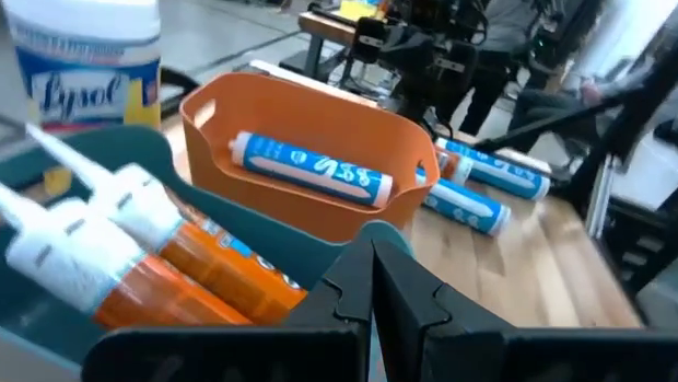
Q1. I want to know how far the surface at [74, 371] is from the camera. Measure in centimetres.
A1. Approximately 14.1 cm.

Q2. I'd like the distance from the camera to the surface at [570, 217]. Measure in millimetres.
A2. About 692 mm from the camera.

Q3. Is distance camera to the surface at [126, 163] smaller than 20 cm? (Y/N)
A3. N

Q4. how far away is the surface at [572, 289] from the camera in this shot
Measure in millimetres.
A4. It's roughly 497 mm from the lens.

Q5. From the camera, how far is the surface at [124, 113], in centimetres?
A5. About 34.3 cm from the camera.

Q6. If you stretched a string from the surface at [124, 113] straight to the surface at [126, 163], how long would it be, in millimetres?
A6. Around 59 mm.

